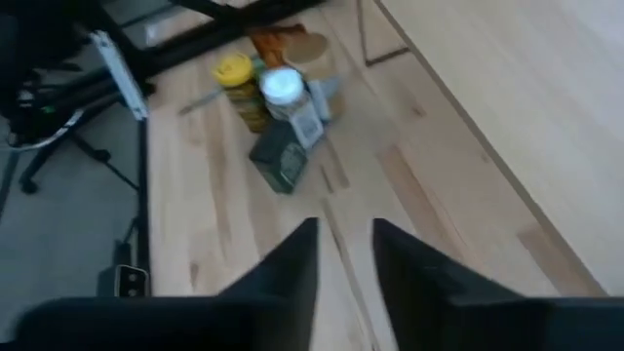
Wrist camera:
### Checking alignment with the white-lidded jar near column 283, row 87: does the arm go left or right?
Left

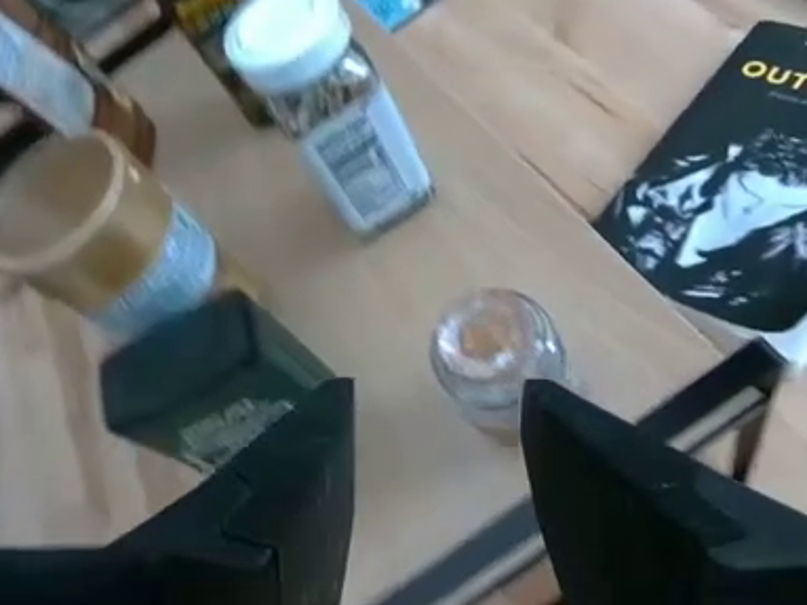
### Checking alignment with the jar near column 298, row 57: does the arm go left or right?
Left

